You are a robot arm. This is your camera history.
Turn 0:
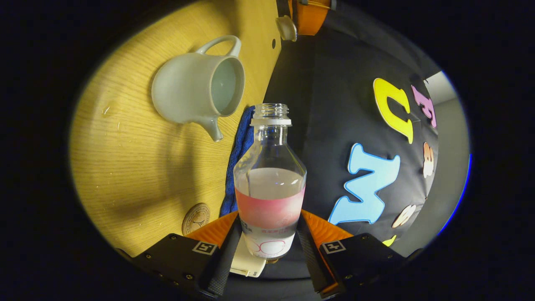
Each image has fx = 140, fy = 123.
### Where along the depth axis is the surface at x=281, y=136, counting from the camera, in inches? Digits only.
3.5

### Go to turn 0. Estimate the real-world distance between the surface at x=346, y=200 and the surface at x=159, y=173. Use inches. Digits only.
21.0

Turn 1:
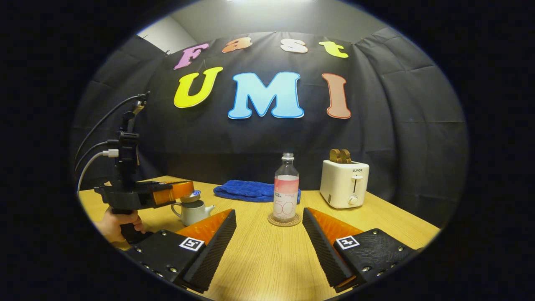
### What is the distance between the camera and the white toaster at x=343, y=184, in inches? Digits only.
13.3

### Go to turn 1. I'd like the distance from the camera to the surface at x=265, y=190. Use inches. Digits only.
19.7

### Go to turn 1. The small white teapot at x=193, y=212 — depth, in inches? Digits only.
9.1

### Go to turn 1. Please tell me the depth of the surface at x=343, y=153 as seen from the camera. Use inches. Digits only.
16.4

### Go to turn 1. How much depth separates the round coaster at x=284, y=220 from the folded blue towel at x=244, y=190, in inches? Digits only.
7.3

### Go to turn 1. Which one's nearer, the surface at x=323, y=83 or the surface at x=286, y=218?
surface at x=286, y=218

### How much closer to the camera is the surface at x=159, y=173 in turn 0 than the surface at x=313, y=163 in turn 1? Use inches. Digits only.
17.7

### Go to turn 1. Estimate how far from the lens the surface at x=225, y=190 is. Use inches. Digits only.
18.6

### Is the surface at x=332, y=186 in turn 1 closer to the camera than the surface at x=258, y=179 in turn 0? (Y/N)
N

